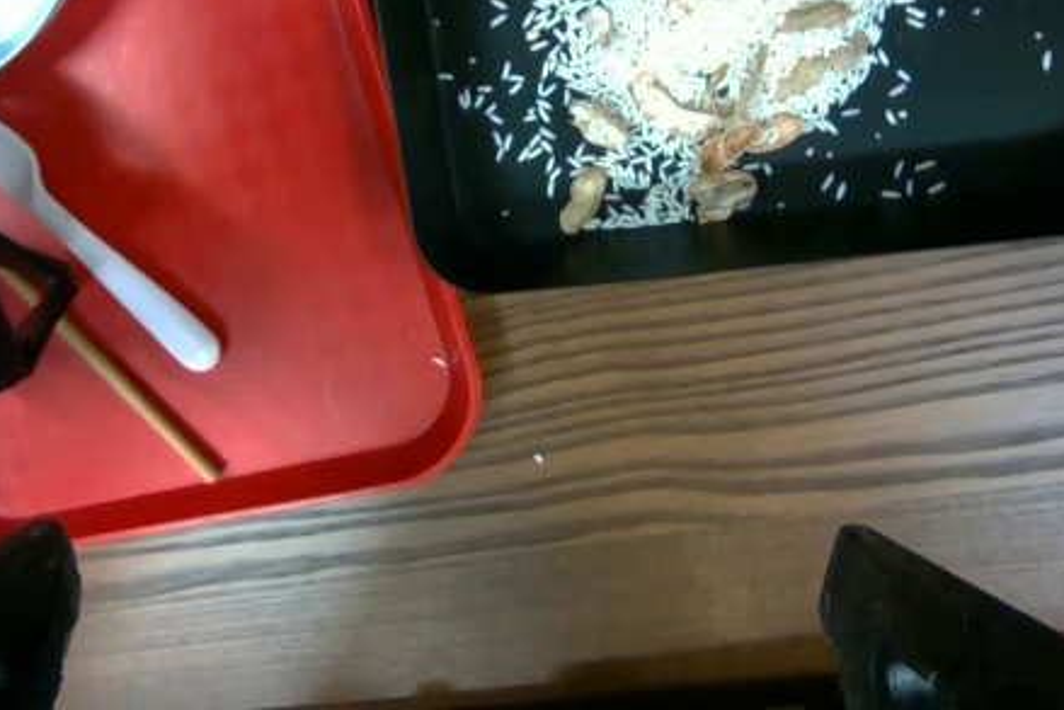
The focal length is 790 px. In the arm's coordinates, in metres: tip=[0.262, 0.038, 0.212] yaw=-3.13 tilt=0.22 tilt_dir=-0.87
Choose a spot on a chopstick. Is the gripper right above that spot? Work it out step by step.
Chopstick: at (151, 410)
Where the gripper would land: (531, 219)
Offset right in the picture ≈ -0.168 m
Offset up in the picture ≈ -0.094 m
Picture right, in the arm's axes = (cos(yaw), sin(yaw)) = (cos(-3.13), sin(-3.13)) = (-1.000, -0.012)
Picture up, in the arm's axes = (-sin(yaw), cos(yaw)) = (0.012, -1.000)
Move = offset right * picture right + offset up * picture up = -0.168 * (-1.000, -0.012) + (-0.094) * (0.012, -1.000) = (0.167, 0.096) m
New position = tip + move = (0.262, 0.038) + (0.167, 0.096) = (0.429, 0.134) m
Length of the move = sqrt(0.167^2 + 0.096^2) = 0.193 m
Lined up (within 0.02 m)? 0.193 >= 0.02, so no
